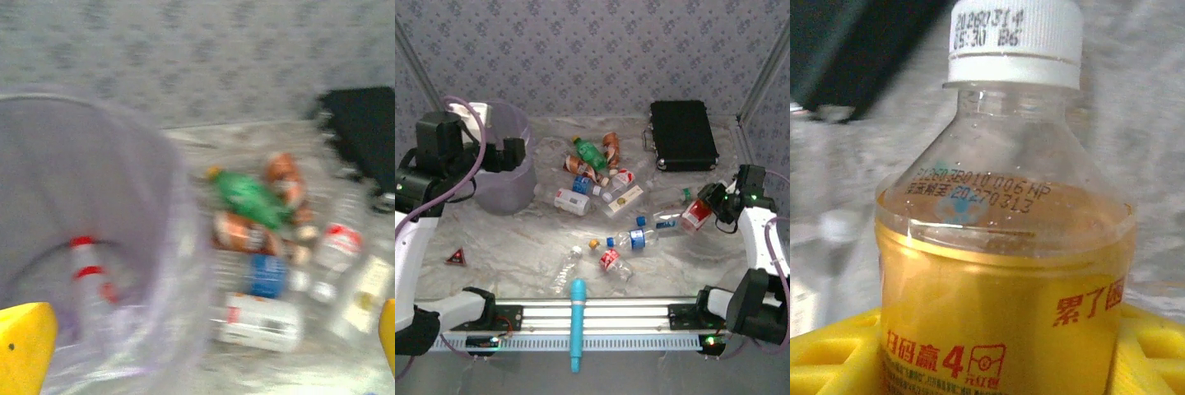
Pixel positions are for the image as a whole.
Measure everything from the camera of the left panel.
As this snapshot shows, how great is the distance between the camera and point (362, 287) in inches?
18.23

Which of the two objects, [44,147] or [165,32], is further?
[165,32]

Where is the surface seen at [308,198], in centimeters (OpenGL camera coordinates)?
(21.7, -0.1, -61.8)

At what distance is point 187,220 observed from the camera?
0.224 metres

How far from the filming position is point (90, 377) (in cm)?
17.9

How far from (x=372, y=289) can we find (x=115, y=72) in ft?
1.781

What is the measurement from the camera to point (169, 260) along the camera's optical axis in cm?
20.5

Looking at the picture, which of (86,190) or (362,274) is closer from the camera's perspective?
(86,190)

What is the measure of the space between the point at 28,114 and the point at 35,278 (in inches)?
10.97

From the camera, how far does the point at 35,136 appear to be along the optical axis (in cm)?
32.6

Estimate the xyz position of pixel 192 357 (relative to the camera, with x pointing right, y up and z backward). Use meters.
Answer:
(-0.003, -0.094, -0.189)

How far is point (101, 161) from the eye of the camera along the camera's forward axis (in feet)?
1.145

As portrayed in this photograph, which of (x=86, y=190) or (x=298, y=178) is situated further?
(x=298, y=178)

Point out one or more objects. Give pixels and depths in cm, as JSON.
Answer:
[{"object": "bin", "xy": [42, 165], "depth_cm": 36.2}, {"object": "flat black case", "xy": [394, 143], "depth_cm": 63.3}]

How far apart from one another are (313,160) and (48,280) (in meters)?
0.545

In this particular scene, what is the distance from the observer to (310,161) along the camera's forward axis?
26.40 inches

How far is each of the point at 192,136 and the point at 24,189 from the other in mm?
372

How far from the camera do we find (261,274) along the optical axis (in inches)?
17.91
